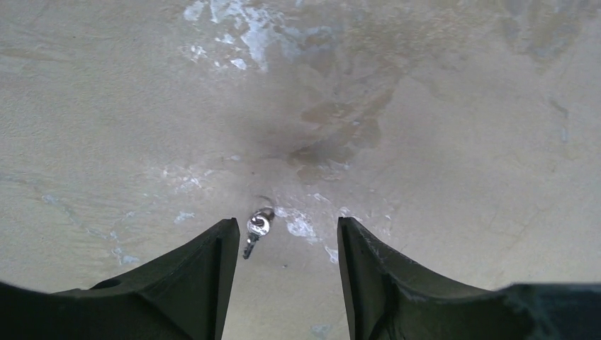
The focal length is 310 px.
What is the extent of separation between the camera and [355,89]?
0.17 metres

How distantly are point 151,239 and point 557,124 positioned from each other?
0.874ft

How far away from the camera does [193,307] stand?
0.09 m

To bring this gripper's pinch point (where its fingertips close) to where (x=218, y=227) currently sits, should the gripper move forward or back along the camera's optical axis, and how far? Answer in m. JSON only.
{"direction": "back", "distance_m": 0.022}

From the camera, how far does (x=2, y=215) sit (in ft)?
0.59

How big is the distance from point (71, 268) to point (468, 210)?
0.26 m

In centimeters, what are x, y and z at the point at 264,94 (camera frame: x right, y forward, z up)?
(-2.3, 16.9, 4.3)

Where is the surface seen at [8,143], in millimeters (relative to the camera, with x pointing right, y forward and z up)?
(-163, 166, 16)

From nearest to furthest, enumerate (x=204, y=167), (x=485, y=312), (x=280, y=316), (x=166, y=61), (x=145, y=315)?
(x=485, y=312), (x=145, y=315), (x=166, y=61), (x=204, y=167), (x=280, y=316)

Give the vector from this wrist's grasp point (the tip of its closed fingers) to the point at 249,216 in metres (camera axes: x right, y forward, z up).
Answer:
(-0.028, 0.045, -0.003)

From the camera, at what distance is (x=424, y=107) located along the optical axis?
0.587 ft

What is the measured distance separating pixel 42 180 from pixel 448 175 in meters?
0.24

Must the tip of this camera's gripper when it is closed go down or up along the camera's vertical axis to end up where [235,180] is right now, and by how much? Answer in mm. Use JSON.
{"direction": "up", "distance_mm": 20}

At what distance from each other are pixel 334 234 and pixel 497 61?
14.2 cm

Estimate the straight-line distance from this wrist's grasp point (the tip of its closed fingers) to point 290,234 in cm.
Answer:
5.3

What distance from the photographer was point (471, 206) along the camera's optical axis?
204 mm

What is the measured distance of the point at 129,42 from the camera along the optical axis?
0.15 meters

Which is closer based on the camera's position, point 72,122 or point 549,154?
point 72,122

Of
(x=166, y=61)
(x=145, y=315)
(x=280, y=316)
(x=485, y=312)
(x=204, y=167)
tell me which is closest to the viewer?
(x=485, y=312)

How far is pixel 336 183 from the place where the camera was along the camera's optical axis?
190mm

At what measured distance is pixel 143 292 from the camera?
61 millimetres

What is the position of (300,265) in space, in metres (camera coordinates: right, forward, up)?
(-0.003, 0.208, -0.064)

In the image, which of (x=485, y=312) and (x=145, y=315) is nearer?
(x=485, y=312)

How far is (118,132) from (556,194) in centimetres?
28.2

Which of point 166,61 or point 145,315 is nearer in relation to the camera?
point 145,315

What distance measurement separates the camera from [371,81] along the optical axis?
17.2 cm

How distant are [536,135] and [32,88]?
0.29 meters
